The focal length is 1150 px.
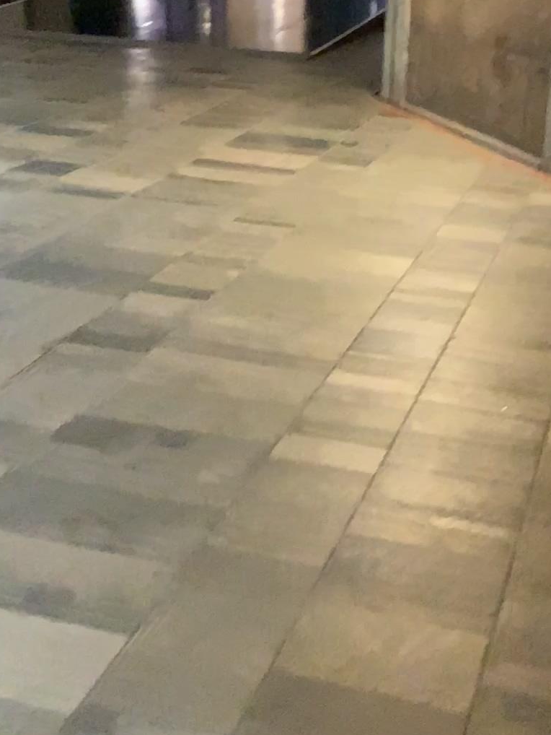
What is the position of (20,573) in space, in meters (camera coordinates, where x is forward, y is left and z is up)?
(2.68, 0.57, -0.46)

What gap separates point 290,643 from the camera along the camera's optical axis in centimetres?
247

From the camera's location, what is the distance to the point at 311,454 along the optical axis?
10.6ft

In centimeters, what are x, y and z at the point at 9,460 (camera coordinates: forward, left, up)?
(316, 71, -24)

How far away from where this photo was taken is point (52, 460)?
316 centimetres

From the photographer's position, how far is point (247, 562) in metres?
2.73

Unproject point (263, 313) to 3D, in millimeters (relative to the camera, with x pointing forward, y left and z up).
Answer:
(4156, 43, 194)

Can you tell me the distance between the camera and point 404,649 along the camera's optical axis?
2.46 meters

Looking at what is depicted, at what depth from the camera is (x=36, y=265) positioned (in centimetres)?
454

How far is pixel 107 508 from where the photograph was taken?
2941 millimetres

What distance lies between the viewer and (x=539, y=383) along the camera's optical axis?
12.1 ft

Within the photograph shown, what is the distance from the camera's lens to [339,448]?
3.25 m
